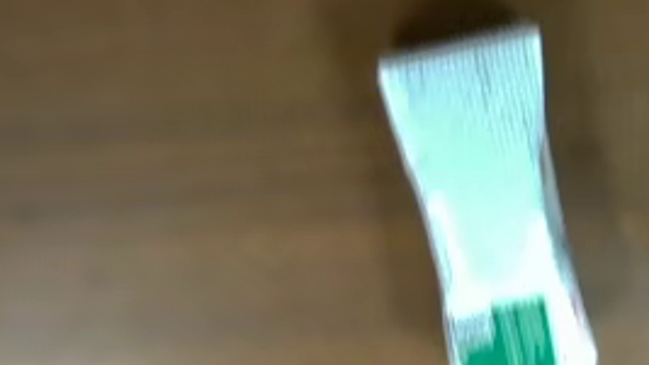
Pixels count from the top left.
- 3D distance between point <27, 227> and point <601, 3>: 214 mm.
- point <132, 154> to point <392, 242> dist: 95 mm.
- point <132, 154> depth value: 287 mm.
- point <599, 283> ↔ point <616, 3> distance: 103 mm.
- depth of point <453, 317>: 261 mm.
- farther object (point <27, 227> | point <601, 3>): Point <27, 227>.
